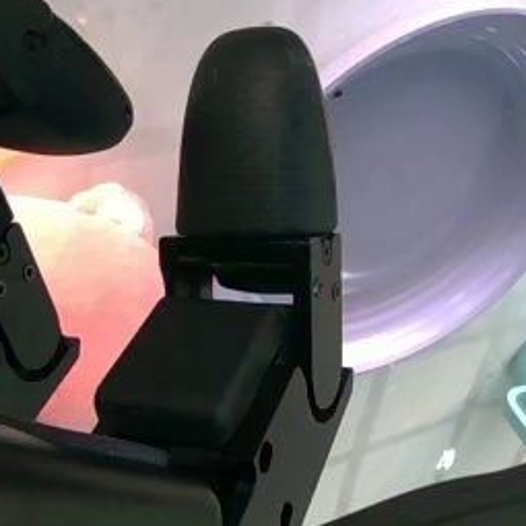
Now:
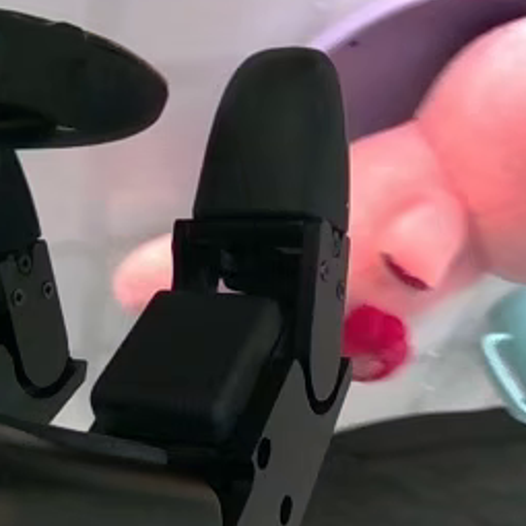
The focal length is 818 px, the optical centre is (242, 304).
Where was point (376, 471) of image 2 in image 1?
out of view
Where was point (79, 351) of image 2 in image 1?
hidden
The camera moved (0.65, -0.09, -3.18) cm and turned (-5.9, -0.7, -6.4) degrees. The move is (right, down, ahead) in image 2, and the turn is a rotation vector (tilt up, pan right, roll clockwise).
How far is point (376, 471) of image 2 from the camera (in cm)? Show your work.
In image 1: out of view, so can't triangulate
Depth ≈ 99.3 cm
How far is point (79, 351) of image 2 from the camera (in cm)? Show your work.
In image 1: hidden, so can't triangulate
Depth ≈ 43.7 cm
